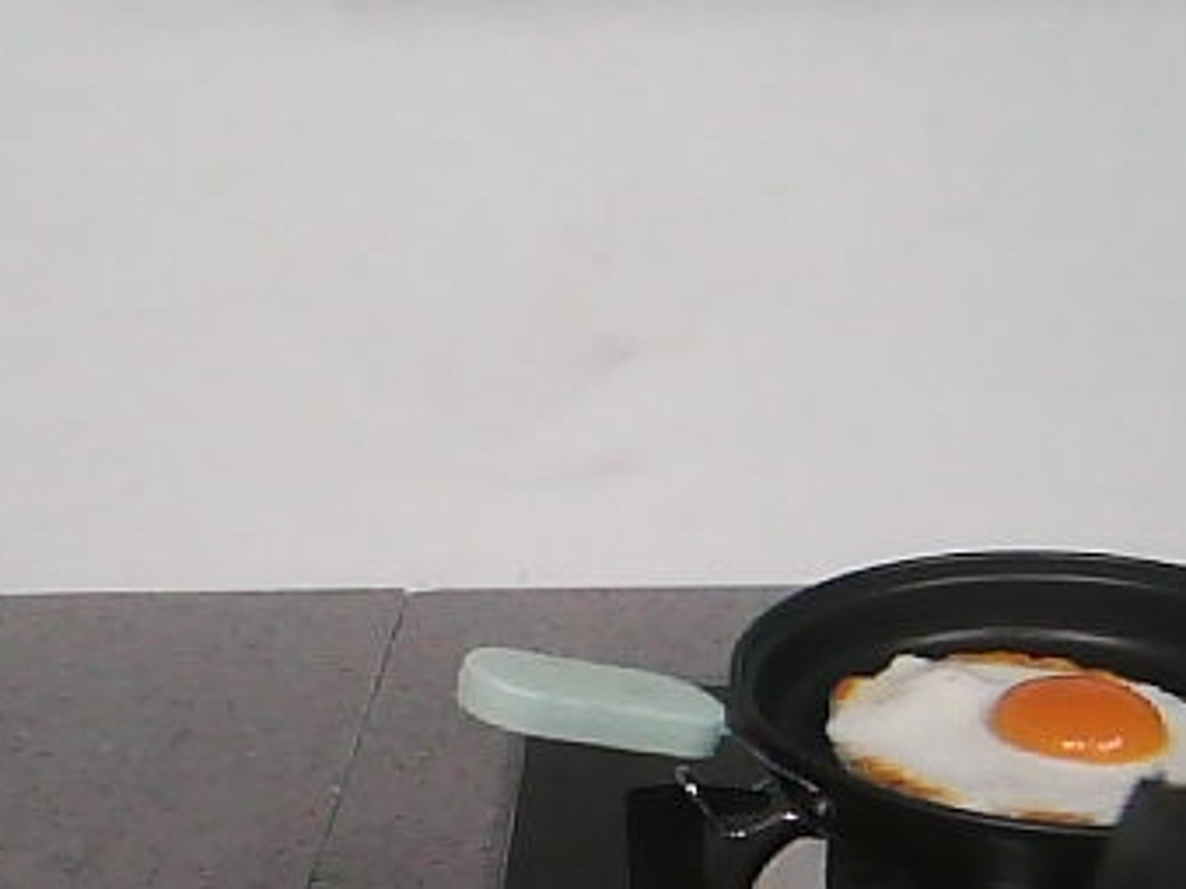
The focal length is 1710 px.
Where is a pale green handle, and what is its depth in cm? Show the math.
Position in the image: (530, 694)
Endpoints: (458, 682), (721, 724)
Size in pixels = √((721 − 458)² + (724 − 682)²) = 266 px
Real size ≈ 6.3 cm
Depth = focal length × real size / size in pixels = 1710 × 6.3 / 266 = 40.5 cm
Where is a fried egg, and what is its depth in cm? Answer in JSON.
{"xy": [1005, 733], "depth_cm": 44.2}
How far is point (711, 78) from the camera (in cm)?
64.9
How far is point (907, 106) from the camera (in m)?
0.649
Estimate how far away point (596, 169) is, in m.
0.666
